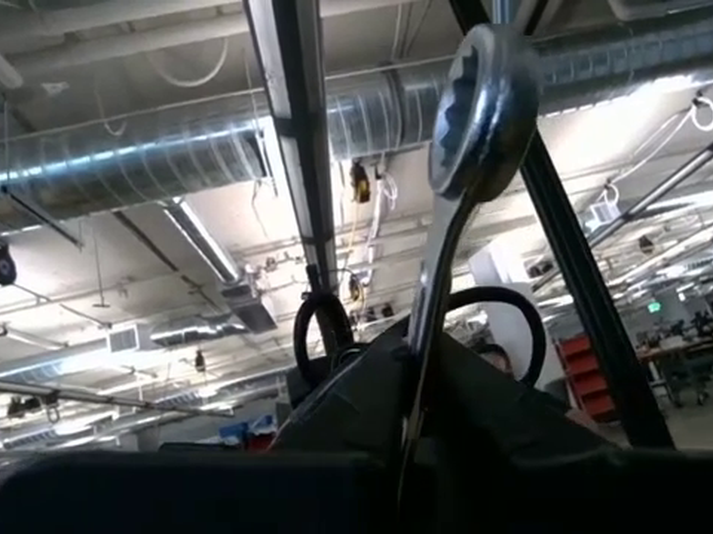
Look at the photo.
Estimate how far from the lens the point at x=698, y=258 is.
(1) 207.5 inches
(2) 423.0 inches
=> 1
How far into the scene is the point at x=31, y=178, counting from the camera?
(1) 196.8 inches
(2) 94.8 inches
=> 2
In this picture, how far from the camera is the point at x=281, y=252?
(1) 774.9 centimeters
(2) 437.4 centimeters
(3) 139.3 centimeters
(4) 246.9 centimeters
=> 2
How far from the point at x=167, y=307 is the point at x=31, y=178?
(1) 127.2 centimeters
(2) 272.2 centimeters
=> 2
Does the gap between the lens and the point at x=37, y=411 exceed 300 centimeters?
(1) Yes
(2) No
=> 1
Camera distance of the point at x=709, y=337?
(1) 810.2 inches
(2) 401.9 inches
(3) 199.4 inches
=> 3
